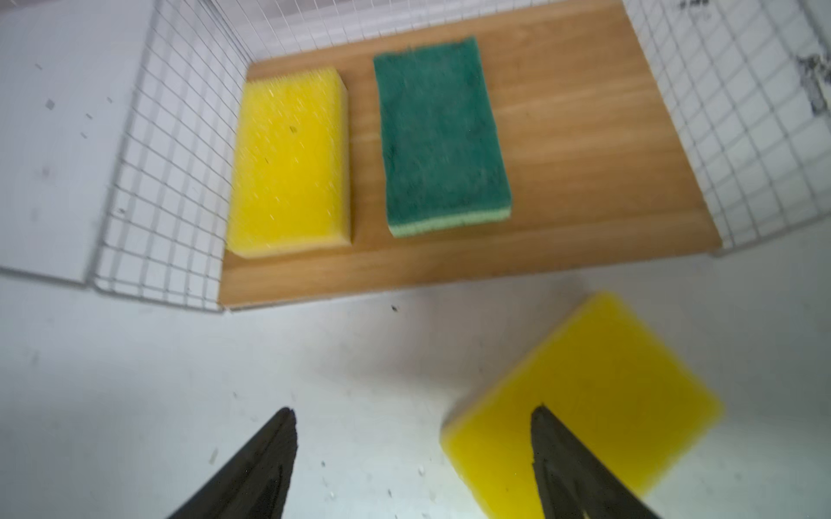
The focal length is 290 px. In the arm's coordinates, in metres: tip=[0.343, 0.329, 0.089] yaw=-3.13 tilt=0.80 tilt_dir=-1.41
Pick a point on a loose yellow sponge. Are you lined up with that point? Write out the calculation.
Loose yellow sponge: at (597, 386)
Going straight down, the gripper lands at: (431, 394)
Error right in the picture ≈ 0.082 m
Error up in the picture ≈ 0.006 m
Picture right, in the arm's axes = (cos(yaw), sin(yaw)) = (cos(-3.13), sin(-3.13)) = (-1.000, -0.012)
Picture up, in the arm's axes = (-sin(yaw), cos(yaw)) = (0.012, -1.000)
Move = error right × picture right + error up × picture up = 0.082 × (-1.000, -0.012) + 0.006 × (0.012, -1.000) = (-0.082, -0.007) m
Goal = tip + move = (0.343, 0.329) + (-0.082, -0.007) = (0.261, 0.322) m
Distance to move = √((-0.082)² + (-0.007)²) = 0.082 m
Lined up (within 0.02 m)? 0.082 ≥ 0.02, so no
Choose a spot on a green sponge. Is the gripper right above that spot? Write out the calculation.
Green sponge: at (440, 134)
Going straight down, the gripper lands at: (431, 394)
Error right in the picture ≈ 0.012 m
Error up in the picture ≈ 0.135 m
Picture right, in the arm's axes = (cos(yaw), sin(yaw)) = (cos(-3.13), sin(-3.13)) = (-1.000, -0.012)
Picture up, in the arm's axes = (-sin(yaw), cos(yaw)) = (0.012, -1.000)
Move = error right × picture right + error up × picture up = 0.012 × (-1.000, -0.012) + 0.135 × (0.012, -1.000) = (-0.010, -0.135) m
Goal = tip + move = (0.343, 0.329) + (-0.010, -0.135) = (0.333, 0.194) m
Distance to move = √((-0.010)² + (-0.135)²) = 0.135 m
Lined up (within 0.02 m)? 0.135 ≥ 0.02, so no
